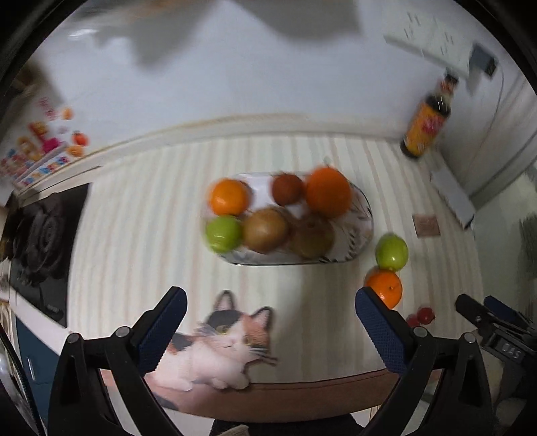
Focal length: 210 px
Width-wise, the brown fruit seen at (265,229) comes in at 6.4 cm.
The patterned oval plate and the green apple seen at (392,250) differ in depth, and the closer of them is the green apple.
